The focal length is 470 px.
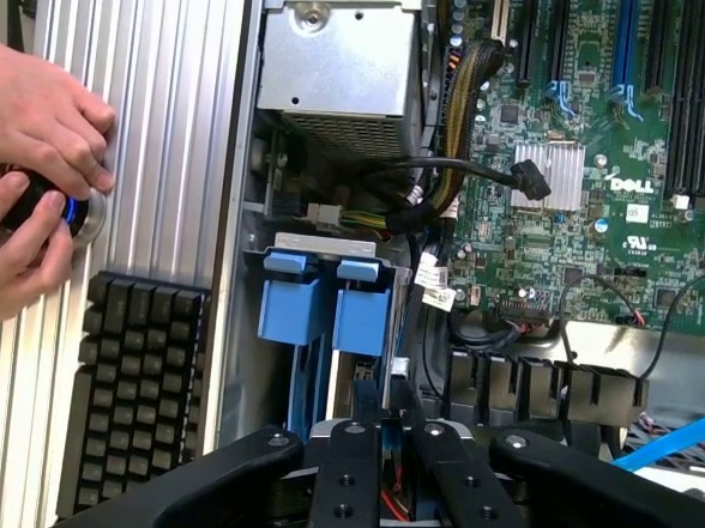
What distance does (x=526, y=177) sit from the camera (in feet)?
0.853

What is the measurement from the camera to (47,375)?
0.396 meters

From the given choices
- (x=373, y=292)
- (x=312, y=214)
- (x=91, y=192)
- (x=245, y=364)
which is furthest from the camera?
(x=91, y=192)

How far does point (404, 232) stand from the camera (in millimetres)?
272

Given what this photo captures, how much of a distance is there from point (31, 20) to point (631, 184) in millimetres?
1590

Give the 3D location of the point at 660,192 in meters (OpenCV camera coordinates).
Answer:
(0.198, -0.046, 0.303)

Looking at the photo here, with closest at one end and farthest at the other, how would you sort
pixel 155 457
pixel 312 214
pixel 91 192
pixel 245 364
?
pixel 245 364, pixel 312 214, pixel 155 457, pixel 91 192

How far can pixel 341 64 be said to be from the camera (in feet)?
0.626

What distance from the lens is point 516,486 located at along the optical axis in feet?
0.324

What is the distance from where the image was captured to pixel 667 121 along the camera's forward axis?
30.3cm

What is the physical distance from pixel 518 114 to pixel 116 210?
323 millimetres

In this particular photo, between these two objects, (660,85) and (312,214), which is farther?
(660,85)

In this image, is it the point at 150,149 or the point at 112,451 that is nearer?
the point at 112,451

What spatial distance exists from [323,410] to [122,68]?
0.333 meters

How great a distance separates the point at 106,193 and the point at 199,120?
9.9 centimetres

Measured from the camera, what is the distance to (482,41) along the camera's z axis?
24.8 cm

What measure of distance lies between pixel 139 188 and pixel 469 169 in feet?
0.913

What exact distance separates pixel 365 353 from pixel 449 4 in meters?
0.255

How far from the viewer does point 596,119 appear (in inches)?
12.19

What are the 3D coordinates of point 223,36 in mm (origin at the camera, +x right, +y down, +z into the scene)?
(-104, -185, 377)

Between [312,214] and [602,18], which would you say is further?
[602,18]

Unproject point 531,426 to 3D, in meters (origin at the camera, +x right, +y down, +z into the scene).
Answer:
(0.091, 0.083, 0.241)

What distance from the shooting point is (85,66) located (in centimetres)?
39.6
